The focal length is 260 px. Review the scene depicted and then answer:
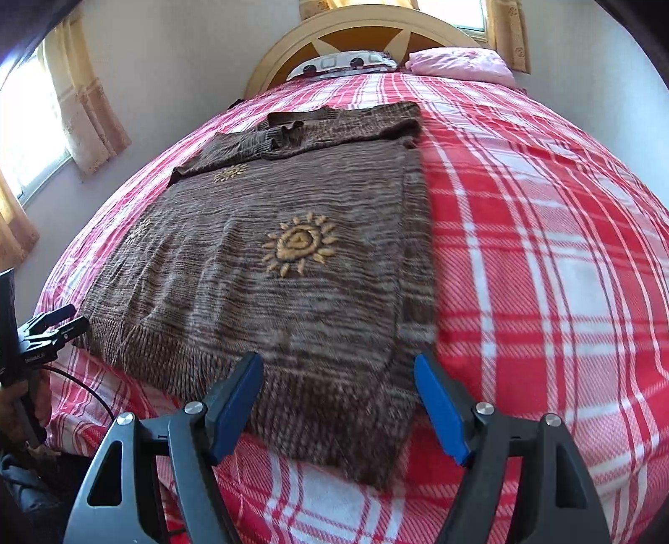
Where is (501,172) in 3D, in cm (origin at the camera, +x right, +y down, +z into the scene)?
(15.5, -9.5, 19.1)

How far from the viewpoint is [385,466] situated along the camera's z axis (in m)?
0.089

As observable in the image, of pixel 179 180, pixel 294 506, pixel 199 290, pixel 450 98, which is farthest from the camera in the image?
pixel 450 98

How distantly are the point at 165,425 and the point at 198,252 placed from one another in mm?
177

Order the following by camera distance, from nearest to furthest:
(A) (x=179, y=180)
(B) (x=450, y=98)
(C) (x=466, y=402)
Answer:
(C) (x=466, y=402) → (A) (x=179, y=180) → (B) (x=450, y=98)

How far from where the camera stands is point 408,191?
181 millimetres

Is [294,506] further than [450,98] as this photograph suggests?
No

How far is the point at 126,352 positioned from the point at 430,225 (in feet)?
0.823

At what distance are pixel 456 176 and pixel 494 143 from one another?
138 millimetres

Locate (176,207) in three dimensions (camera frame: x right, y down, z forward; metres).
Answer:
(-0.216, -0.091, 0.298)

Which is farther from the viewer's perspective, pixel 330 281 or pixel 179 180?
pixel 179 180

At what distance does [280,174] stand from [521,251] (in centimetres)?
24.6

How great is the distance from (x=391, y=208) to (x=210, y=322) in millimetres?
145

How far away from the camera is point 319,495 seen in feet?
0.379

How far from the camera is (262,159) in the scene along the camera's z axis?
340 millimetres

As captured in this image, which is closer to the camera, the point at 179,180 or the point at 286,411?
the point at 286,411

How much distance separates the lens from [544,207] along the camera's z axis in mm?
152

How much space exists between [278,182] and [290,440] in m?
0.234

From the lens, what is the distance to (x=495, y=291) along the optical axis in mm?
127

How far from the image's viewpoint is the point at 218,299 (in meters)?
0.163

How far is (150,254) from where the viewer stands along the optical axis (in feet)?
0.753

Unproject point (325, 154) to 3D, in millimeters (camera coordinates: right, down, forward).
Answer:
(-11, -140, 282)

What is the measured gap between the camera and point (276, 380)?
0.120 metres
